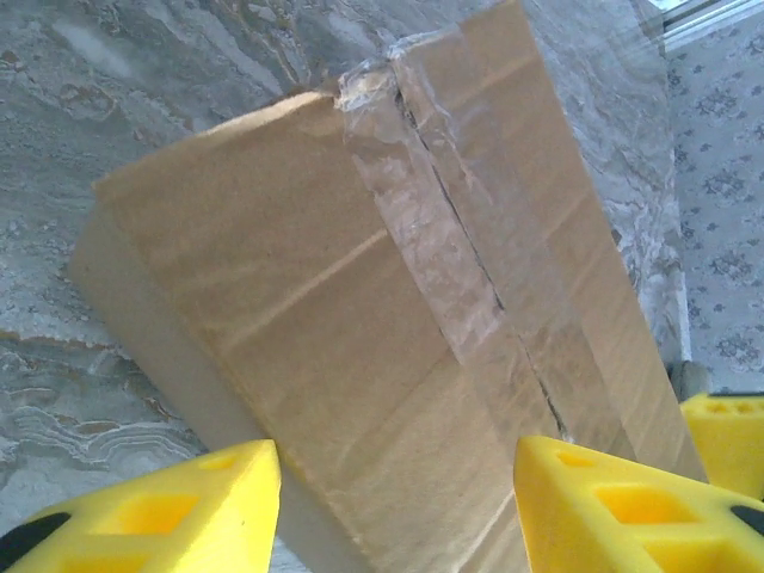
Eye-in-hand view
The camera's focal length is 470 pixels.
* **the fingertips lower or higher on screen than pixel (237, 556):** higher
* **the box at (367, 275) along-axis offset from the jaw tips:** 2.5 centimeters
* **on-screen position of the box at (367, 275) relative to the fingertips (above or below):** above
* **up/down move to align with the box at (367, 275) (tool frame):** up 3.0 centimeters
